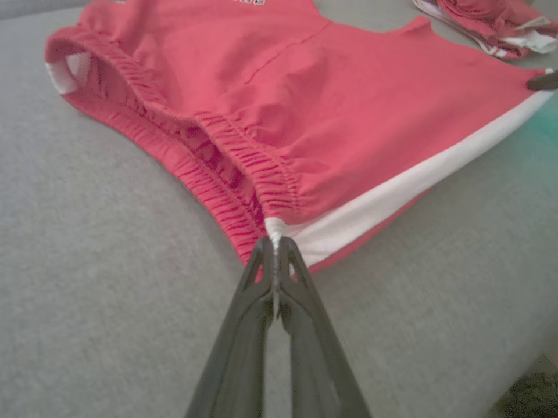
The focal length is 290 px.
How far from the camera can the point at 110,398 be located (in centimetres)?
10.6

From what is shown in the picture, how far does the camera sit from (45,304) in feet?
0.385

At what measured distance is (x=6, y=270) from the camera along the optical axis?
12.1 centimetres

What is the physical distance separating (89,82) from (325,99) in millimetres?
154

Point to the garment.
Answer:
(310, 116)

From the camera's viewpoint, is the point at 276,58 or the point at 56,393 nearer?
the point at 56,393

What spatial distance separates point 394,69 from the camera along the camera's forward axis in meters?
0.238

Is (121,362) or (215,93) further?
(215,93)

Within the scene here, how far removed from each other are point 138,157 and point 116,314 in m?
0.090

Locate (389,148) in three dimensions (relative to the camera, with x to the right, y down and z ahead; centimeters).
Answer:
(6.8, -3.7, 17.7)

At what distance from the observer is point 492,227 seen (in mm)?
191

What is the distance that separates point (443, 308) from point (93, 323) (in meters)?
0.177

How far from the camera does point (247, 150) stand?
0.452 feet

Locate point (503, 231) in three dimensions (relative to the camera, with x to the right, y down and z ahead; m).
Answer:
(0.153, 0.015, 0.192)

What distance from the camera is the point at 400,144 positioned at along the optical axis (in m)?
0.183

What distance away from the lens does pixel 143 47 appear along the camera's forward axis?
187mm

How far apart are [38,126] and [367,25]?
1.038ft

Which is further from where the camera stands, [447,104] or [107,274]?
[447,104]
